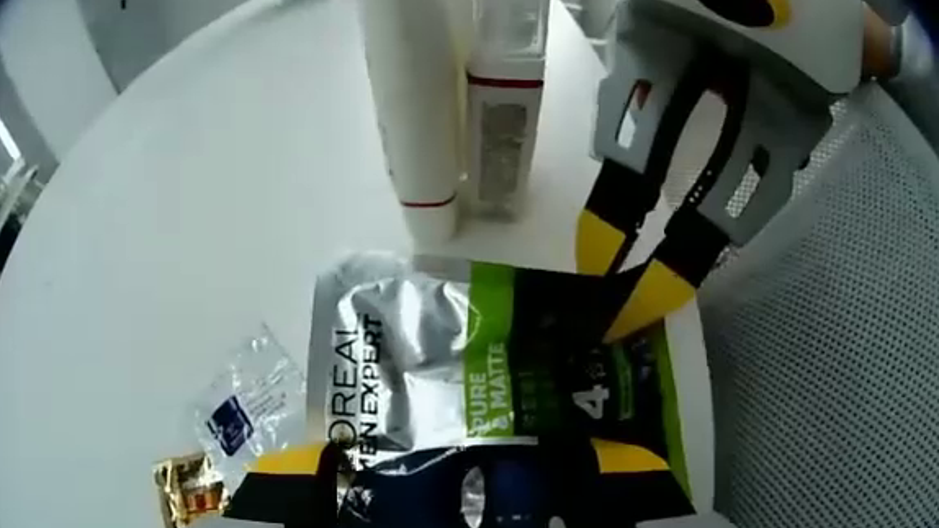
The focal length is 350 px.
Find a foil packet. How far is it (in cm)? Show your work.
Pixel: (439, 352)
Endpoints: (495, 444), (499, 265)
Apparent span = √((499 − 495)² + (444 − 265)²) = 179 px
Real span ≈ 7.2 cm
Distance = focal length × real span ÷ apparent span = 350 × 7.2 ÷ 179 = 14.1 cm
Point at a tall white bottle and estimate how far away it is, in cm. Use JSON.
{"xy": [409, 54], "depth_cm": 7.9}
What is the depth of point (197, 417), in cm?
13.1
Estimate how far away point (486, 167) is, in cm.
13.7
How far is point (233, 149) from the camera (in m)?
0.23
